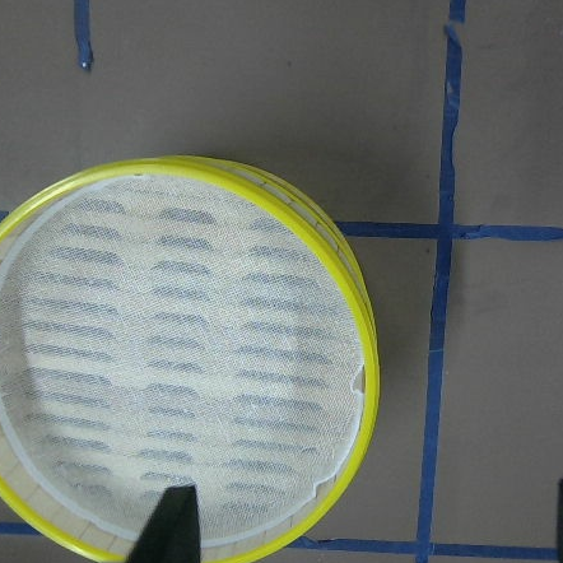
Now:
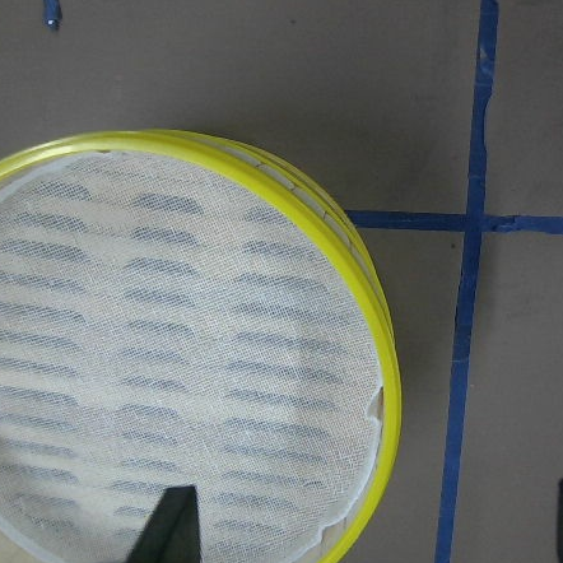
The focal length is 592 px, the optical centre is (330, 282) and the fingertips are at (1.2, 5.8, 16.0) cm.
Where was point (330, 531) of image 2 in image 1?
[323, 487]
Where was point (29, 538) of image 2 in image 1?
[70, 498]
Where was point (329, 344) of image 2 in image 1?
[320, 331]
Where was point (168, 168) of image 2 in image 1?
[188, 187]
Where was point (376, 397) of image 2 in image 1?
[359, 375]
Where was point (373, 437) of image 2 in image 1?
[357, 408]
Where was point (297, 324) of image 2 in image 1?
[294, 314]
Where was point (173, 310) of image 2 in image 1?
[192, 303]
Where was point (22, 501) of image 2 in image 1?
[63, 467]
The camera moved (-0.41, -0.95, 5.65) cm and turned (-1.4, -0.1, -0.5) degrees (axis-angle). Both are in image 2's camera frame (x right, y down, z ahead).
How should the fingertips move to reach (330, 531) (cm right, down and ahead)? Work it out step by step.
In image 1: (323, 487)
Lens distortion: small
With the camera's turn undone = (323, 487) rotated by (1.4, 0.1, 0.5) degrees = (322, 471)
Disparity in y = 471 - 531 = -60 px
Pixels from centre = 471 - 282 = 189 px
Depth = (focal length · move down - pixels from centre · move ahead) / disparity = (592 · (-0.95) - 189 · 5.65) / (-60) = (-562.4 - 1067.85) / (-60) = -1630.25 / (-60) = 27.2 cm
Right of the camera = (x - centre x) · depth / focal length = (330 - 330) · 27.2 / 592 = 0.0 cm
Down from the camera = (y - centre y) · depth / focal length = (531 - 282) · 27.2 / 592 = 11.4 cm
Offset = (right, down, depth) - fingertips = (0.0, 11.4, 27.2) - (1.2, 5.8, 16.0) = (-1.2, 5.6, 11.2) cm
Between the fingers? no
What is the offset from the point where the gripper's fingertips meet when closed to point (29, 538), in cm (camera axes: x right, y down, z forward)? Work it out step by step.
In image 1: (70, 498)
Lens distortion: small
With the camera's turn undone = (70, 498) rotated by (1.4, 0.1, 0.5) degrees = (72, 479)
Disparity in y = 479 - 538 = -59 px
Pixels from centre = 479 - 282 = 197 px
Depth = (focal length · move down - pixels from centre · move ahead) / disparity = (592 · (-0.95) - 197 · 5.65) / (-59) = (-562.4 - 1113.05) / (-59) = -1675.45 / (-59) = 28.4 cm
Right of the camera = (x - centre x) · depth / focal length = (29 - 330) · 28.4 / 592 = -14.4 cm
Down from the camera = (y - centre y) · depth / focal length = (538 - 282) · 28.4 / 592 = 12.3 cm
Offset = (right, down, depth) - fingertips = (-14.4, 12.3, 28.4) - (1.2, 5.8, 16.0) = (-15.6, 6.5, 12.4) cm
Between the fingers? no
